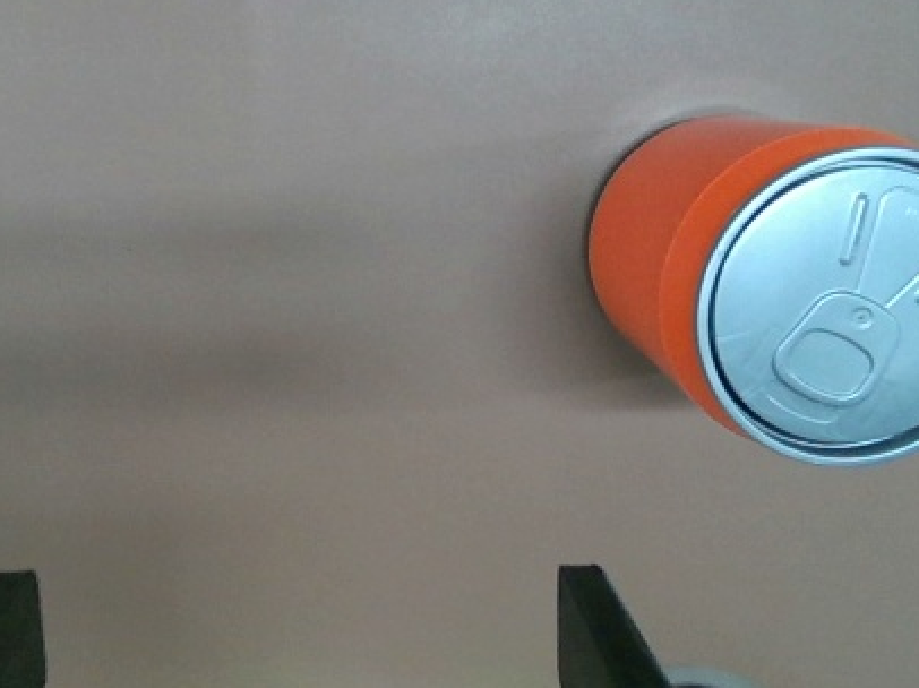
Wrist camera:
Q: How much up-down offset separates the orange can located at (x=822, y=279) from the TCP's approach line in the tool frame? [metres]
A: up by 0.018
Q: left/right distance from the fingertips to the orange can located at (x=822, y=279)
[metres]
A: right by 0.250
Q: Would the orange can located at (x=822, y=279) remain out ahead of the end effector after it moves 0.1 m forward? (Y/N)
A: Y
